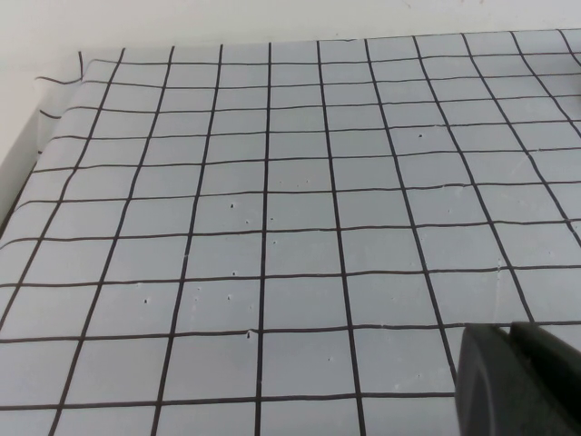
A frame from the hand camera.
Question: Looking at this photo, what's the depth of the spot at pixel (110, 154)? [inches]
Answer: 22.2 in

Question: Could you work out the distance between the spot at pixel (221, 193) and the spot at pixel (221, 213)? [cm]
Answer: 2.9 cm

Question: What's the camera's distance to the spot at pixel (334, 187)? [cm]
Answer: 52.0 cm

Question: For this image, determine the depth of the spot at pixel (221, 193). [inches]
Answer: 20.3 in

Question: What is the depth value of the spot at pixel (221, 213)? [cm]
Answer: 49.5 cm

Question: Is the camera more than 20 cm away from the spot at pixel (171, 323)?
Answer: Yes

